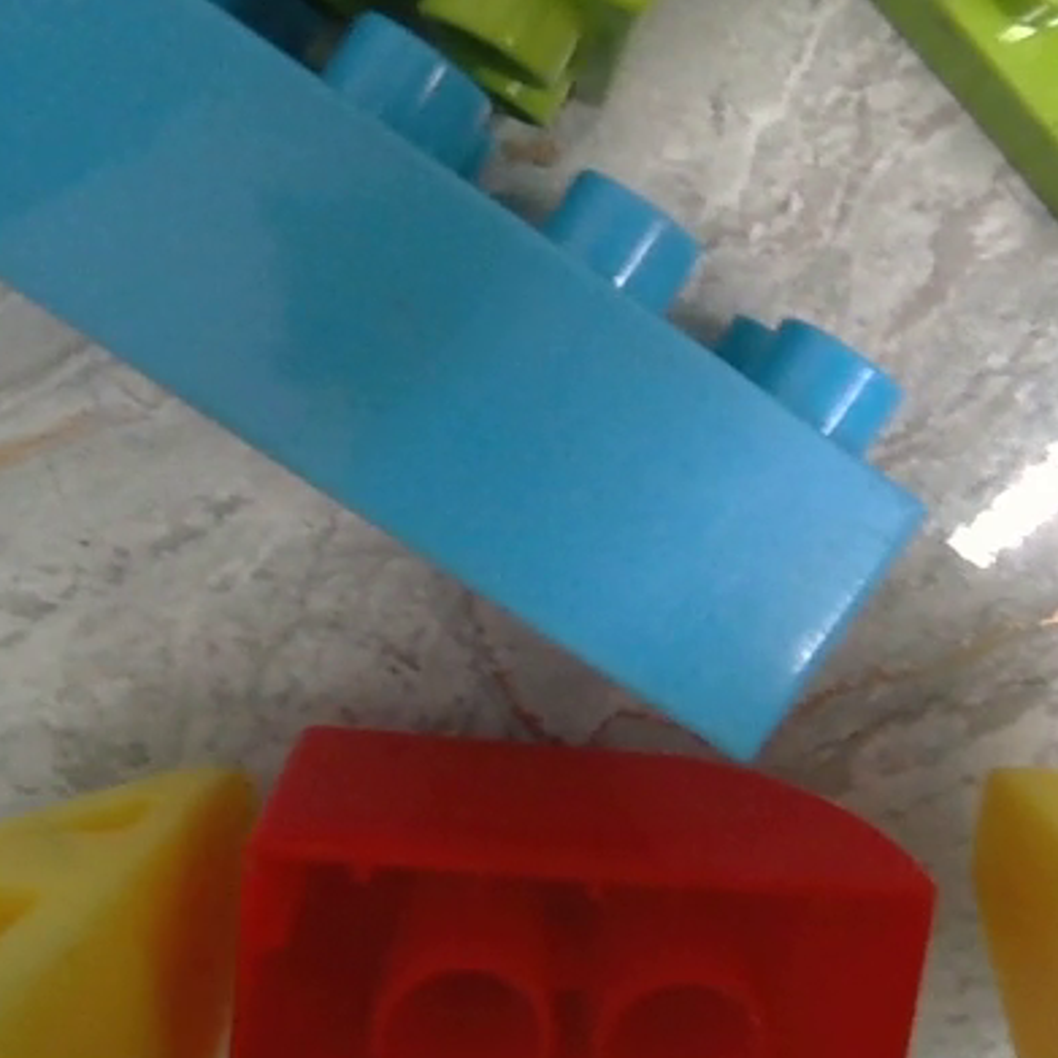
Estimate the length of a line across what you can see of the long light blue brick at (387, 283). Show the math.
Physical size ≈ 1.9 cm
Opposite edges: (274, 458), (457, 176)
Size in pixels = √((457 − 274)² + (458 − 176)²) = 336 px
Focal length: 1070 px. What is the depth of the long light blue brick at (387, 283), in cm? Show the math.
Distance from the camera = focal length × physical size / size in pixels = 1070 × 1.9 / 336 = 6.1 cm
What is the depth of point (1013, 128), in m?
0.087
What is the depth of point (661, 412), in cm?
6.1
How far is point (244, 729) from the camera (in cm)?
9.3
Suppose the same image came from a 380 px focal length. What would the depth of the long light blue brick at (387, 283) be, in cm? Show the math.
Distance from the camera = focal length × physical size / size in pixels = 380 × 1.9 / 336 = 2.1 cm
